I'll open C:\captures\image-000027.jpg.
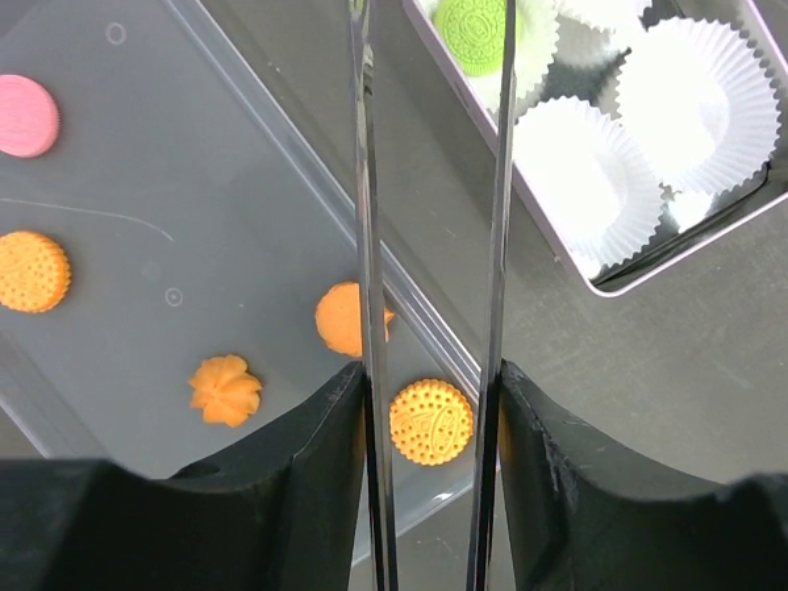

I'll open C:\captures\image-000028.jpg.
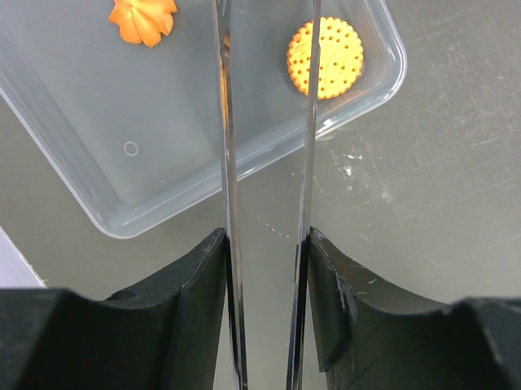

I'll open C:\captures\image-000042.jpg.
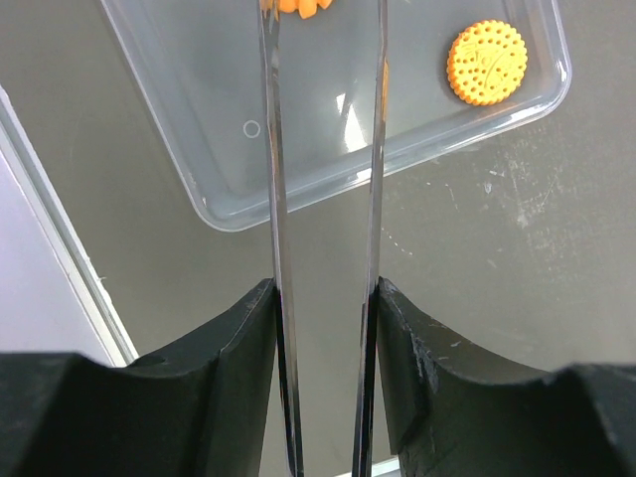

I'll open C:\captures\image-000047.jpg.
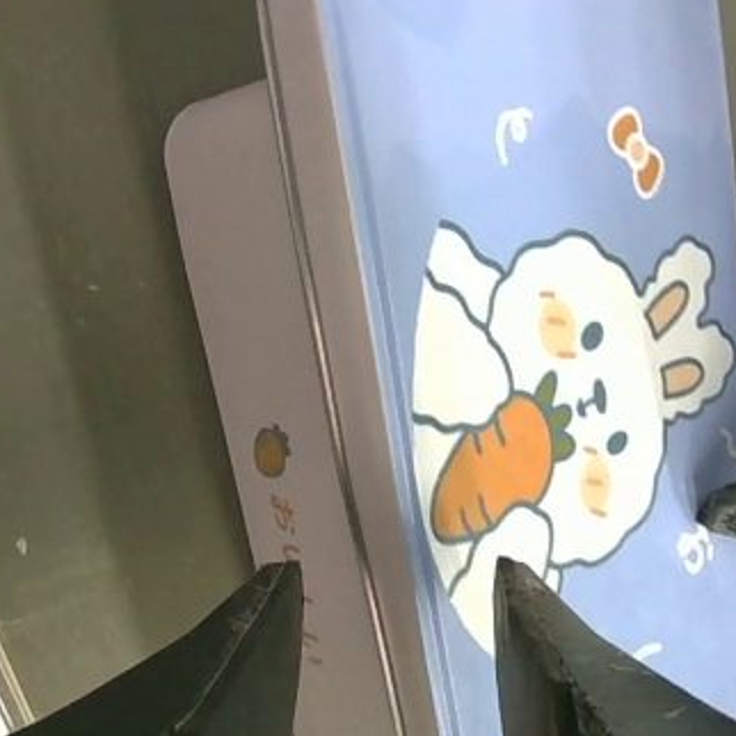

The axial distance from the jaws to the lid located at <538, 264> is 5.6 cm.
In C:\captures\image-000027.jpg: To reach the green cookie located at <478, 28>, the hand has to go right.
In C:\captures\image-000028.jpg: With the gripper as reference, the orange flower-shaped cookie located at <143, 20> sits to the left.
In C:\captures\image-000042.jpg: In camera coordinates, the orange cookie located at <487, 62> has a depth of 23.1 cm.
